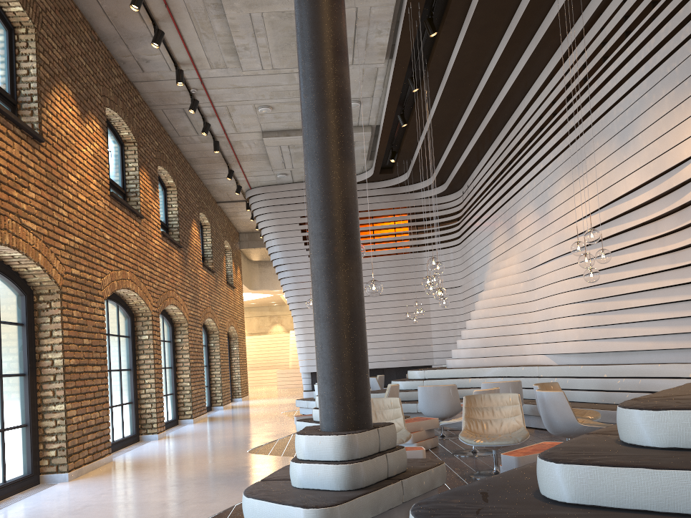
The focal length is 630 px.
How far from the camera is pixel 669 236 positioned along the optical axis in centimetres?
698

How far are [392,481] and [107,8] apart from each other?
7.66m

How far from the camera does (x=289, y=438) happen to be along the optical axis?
9.87m

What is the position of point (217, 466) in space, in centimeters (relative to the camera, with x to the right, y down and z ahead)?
(-155, 251, 739)

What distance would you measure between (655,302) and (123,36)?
818cm

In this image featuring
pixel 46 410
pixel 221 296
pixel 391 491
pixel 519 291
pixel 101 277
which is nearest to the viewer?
pixel 391 491

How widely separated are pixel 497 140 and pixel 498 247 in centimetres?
213

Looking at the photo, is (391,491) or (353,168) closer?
(391,491)

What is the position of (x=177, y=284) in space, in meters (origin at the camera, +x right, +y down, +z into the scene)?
(-3.52, 0.54, 13.17)

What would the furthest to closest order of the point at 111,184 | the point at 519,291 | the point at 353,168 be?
the point at 519,291 → the point at 111,184 → the point at 353,168

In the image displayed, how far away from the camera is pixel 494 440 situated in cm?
571

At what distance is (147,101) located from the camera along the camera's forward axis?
39.0ft

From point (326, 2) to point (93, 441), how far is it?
602 cm

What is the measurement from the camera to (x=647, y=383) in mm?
7805

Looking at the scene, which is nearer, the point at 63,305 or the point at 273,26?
the point at 63,305

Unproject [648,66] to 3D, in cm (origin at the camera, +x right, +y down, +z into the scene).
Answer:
(312, -196, 679)

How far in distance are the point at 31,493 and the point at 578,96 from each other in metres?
8.27

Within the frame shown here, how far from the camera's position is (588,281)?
6.82 metres

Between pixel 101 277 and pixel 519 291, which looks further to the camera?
pixel 519 291

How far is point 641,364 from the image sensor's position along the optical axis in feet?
26.0

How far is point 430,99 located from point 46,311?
312 inches

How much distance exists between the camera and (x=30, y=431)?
688 cm

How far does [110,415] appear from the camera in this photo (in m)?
9.57
